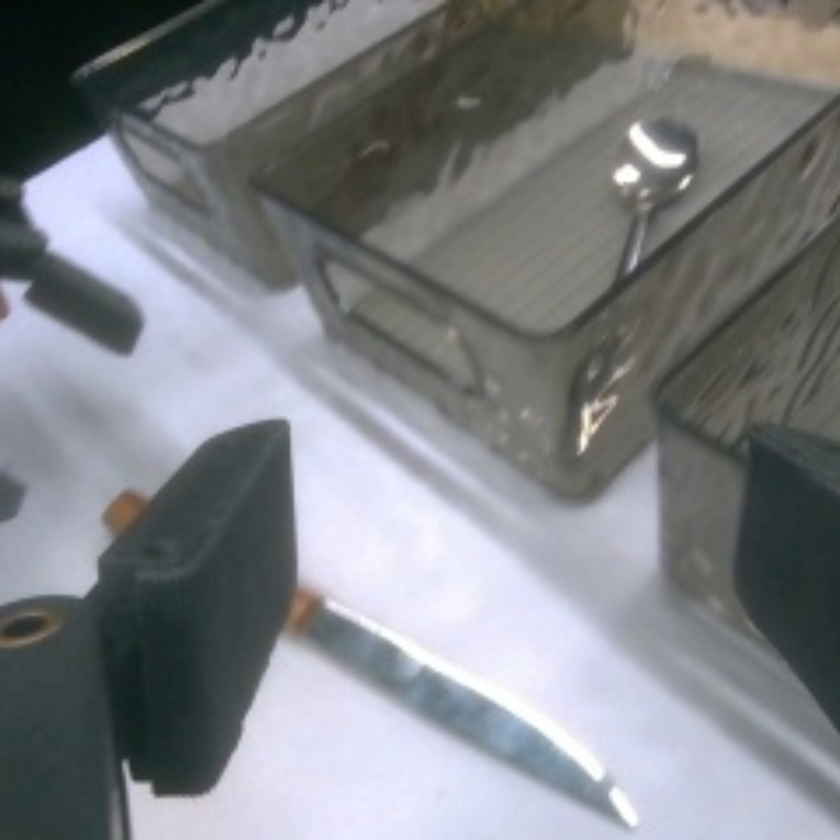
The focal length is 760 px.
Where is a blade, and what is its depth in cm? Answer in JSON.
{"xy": [449, 698], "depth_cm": 21.2}
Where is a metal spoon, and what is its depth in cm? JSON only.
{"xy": [663, 145], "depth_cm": 32.2}
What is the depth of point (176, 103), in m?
0.426
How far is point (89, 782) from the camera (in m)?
0.048
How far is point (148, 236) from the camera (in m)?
0.418
